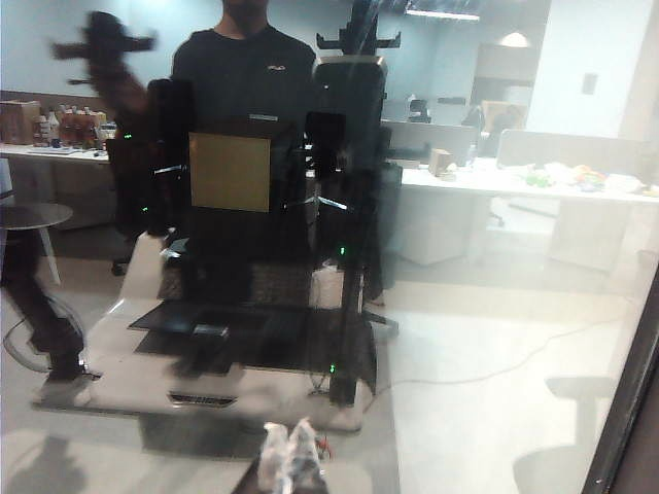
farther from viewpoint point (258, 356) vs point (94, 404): point (258, 356)
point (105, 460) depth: 87.4 cm
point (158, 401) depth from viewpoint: 99.5 cm
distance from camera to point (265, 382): 107.6 cm
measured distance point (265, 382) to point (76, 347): 41.7 cm
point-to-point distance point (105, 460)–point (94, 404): 14.6 cm
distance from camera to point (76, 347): 103.0 cm
